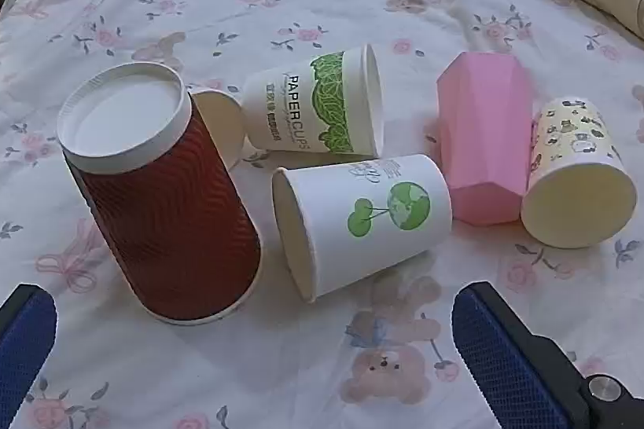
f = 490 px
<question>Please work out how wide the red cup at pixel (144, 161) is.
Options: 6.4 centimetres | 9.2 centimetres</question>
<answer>6.4 centimetres</answer>
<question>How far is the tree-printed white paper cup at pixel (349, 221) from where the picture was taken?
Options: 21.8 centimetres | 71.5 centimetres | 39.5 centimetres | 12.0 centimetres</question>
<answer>21.8 centimetres</answer>
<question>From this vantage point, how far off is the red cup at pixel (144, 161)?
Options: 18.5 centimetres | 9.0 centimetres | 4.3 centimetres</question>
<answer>18.5 centimetres</answer>
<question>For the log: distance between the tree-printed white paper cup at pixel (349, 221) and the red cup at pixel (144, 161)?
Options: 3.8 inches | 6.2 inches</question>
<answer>3.8 inches</answer>
